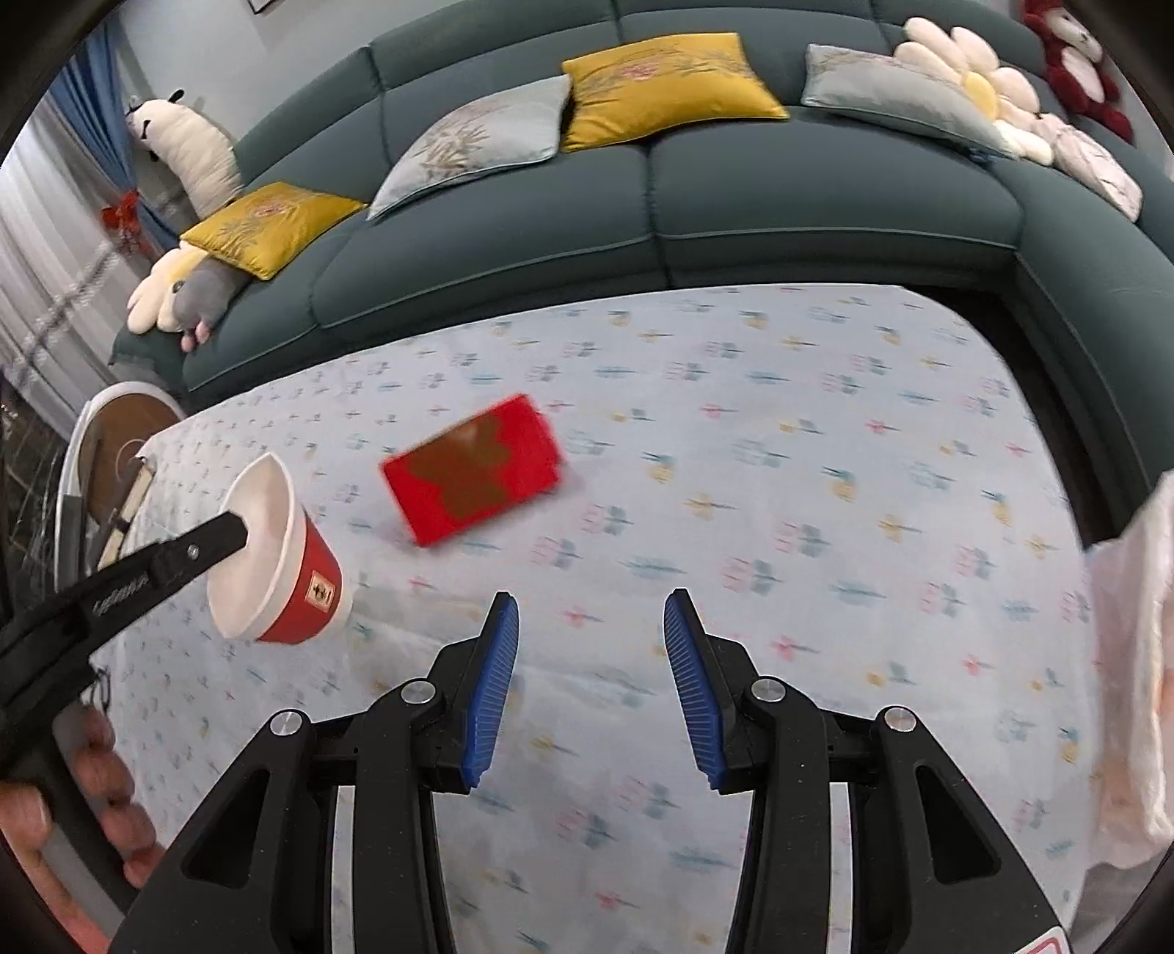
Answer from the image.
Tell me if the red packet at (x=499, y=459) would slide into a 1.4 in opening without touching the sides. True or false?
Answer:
false
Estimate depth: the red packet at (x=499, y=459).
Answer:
233 mm
